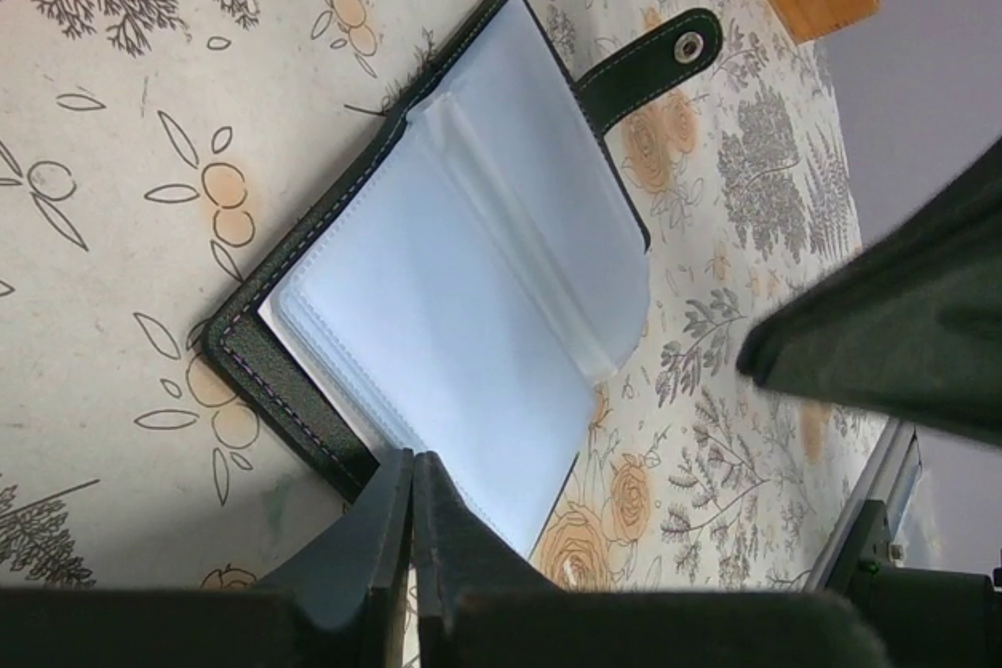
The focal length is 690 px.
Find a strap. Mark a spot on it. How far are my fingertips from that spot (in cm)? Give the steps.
Where the fingertips would meet: pixel (413, 464), depth: about 14.9 cm
Strap: pixel (662, 58), depth: about 21.5 cm
Ahead = object depth - fingertip depth = 21.5 - 14.9 = 6.6 cm
Right of the fingertips: about 7.7 cm
Down from the fingertips: about -11.9 cm
Total distance = sqrt(ahead^2 + right^2 + down^2) = sqrt(6.6^2 + 7.7^2 + (-11.9)^2) = 15.6 cm
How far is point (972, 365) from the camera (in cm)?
13.5
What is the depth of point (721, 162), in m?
0.329
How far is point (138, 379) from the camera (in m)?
0.115
